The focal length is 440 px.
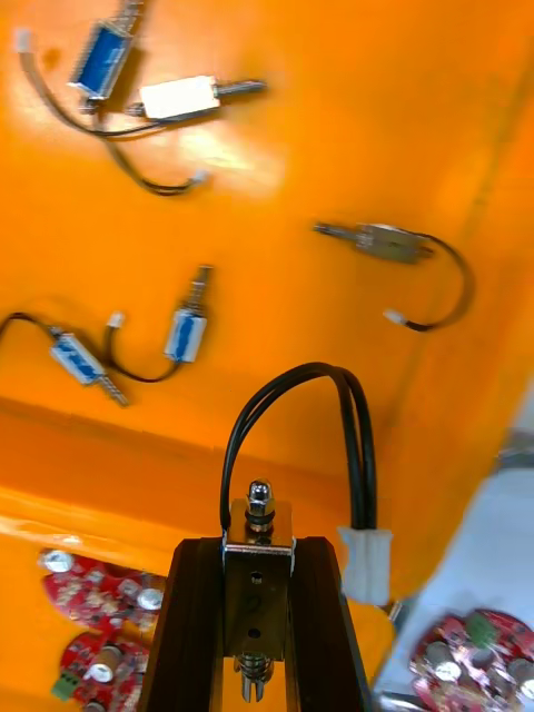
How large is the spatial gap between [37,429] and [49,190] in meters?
0.131

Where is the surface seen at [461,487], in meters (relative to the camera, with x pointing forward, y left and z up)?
(0.190, -0.090, -0.062)

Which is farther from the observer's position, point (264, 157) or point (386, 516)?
point (386, 516)

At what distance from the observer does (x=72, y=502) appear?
0.207m

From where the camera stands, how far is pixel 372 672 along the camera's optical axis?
0.755ft

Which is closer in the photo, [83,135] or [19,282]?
[83,135]

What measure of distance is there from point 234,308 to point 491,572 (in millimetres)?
243

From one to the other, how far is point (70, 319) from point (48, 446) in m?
0.070

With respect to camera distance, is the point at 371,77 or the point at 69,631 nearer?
the point at 371,77

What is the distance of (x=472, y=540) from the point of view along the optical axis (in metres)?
0.277

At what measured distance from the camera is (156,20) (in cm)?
19.4

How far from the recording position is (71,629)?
12.67 inches

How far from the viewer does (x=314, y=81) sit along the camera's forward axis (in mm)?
200

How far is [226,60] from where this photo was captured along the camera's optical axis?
19.8cm

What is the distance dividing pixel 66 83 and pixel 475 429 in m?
0.241

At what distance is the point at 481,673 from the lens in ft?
1.002

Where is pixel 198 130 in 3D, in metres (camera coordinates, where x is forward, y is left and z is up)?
(0.208, 0.028, 0.103)
